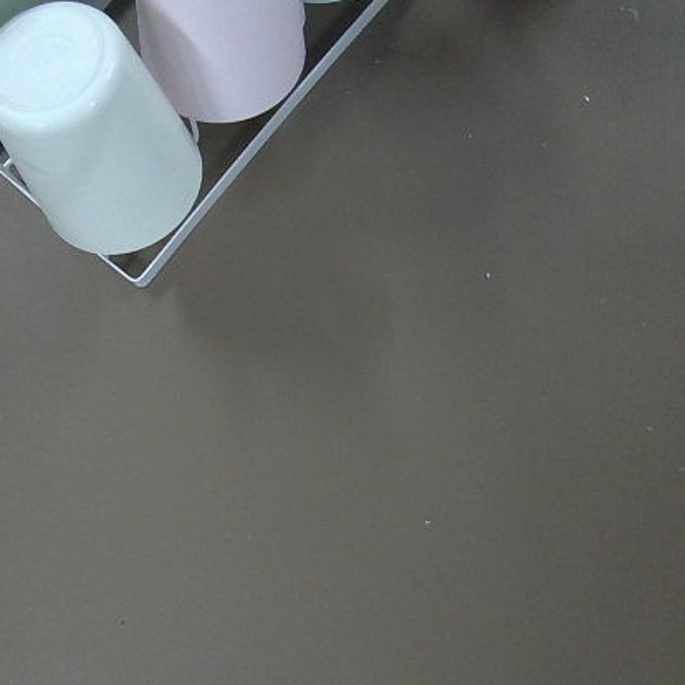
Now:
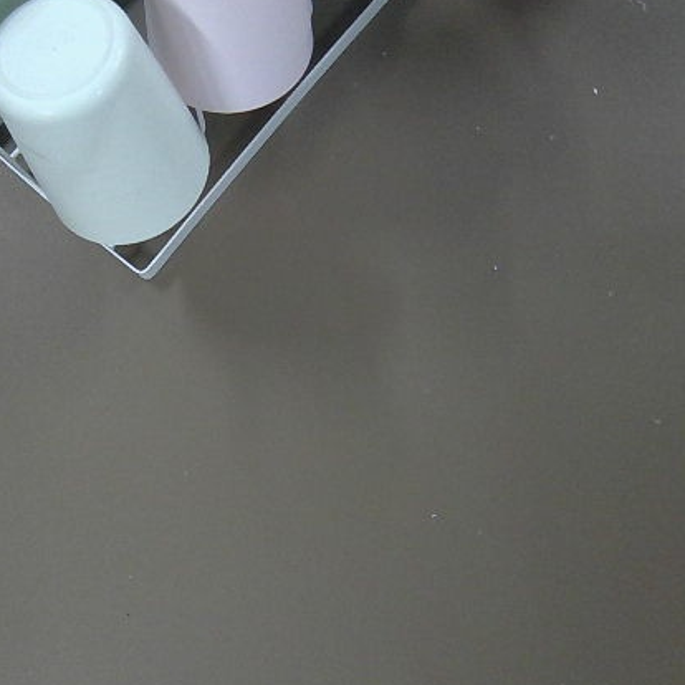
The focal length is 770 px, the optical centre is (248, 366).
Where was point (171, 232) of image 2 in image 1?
[164, 241]
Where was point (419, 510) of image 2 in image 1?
[413, 517]
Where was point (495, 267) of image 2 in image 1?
[488, 274]
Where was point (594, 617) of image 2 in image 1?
[588, 624]
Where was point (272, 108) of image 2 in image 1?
[264, 118]
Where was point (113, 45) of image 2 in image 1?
[105, 58]
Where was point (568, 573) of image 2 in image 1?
[562, 579]
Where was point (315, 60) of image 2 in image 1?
[307, 69]
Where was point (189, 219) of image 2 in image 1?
[182, 228]
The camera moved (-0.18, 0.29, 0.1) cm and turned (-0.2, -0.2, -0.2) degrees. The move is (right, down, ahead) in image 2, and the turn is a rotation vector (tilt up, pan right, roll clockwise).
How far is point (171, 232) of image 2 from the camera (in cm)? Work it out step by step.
In image 1: (164, 241)
Lens distortion: small
Without the rotation = (164, 241) rotated by (0.2, 0.2, 0.2) degrees = (167, 238)
Shift in y = 238 − 232 = 6 px, too small to triangulate
Depth by eye ≈ 43.0 cm
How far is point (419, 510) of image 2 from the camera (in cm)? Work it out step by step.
In image 1: (413, 517)
Lens distortion: small
Without the rotation = (413, 517) rotated by (0.2, 0.2, 0.2) degrees = (415, 515)
Shift in y = 515 − 510 = 5 px, too small to triangulate
Depth by eye ≈ 40.0 cm
